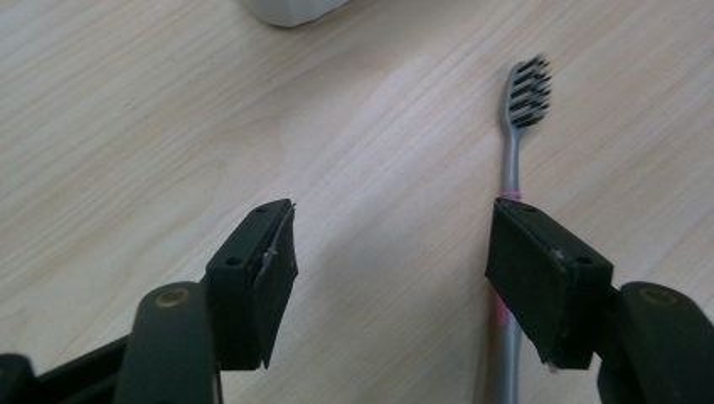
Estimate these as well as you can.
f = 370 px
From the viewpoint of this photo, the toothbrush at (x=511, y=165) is 15.2 cm away.
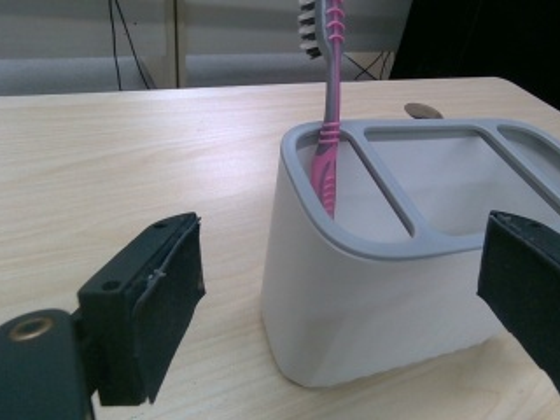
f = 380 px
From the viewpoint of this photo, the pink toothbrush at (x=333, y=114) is 16.1 cm away.
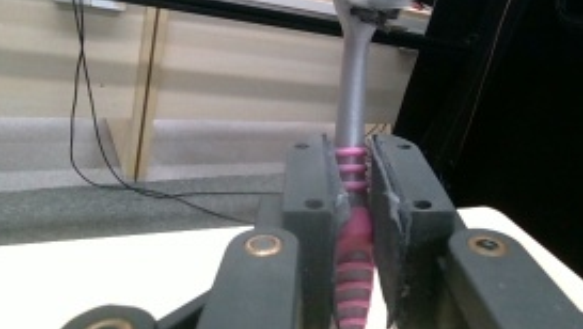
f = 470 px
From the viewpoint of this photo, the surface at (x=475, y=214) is 64.6 cm away.
